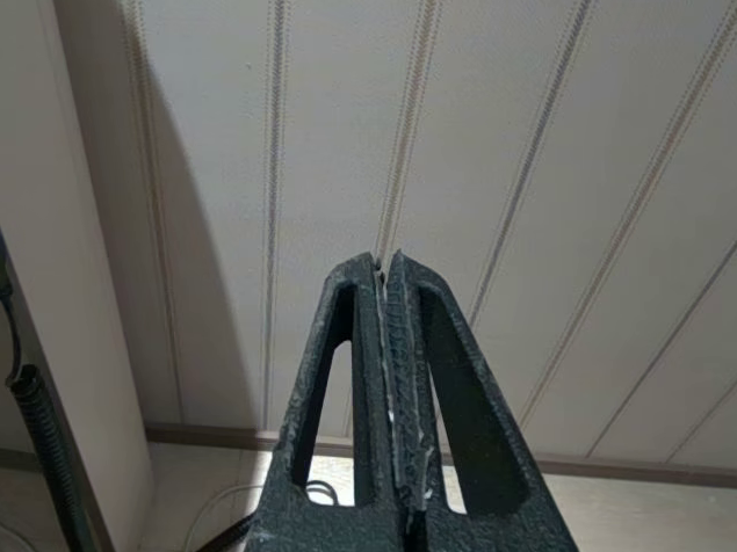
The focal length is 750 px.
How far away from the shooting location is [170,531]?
3.437 feet

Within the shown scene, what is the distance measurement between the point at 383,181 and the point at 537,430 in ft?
1.537

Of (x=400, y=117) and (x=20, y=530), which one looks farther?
(x=20, y=530)

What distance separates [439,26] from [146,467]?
0.738 m

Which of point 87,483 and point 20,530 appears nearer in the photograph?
point 87,483

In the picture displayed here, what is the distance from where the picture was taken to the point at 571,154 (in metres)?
0.681

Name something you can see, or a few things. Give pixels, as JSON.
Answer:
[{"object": "black coiled cable", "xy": [58, 491]}]

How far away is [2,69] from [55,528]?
77.3 cm

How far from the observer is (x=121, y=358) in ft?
2.815

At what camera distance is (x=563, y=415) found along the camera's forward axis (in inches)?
38.69

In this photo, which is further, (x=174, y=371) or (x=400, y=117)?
(x=174, y=371)

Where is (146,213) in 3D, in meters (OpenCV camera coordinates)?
(-0.239, -0.067, 0.786)

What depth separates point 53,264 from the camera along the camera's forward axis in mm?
596

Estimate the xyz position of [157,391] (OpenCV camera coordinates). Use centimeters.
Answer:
(-30.7, 16.5, 105.4)

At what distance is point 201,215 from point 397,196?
20.9 cm

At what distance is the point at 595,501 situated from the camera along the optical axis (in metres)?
1.103

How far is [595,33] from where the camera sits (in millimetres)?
595

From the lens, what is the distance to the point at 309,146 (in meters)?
0.709
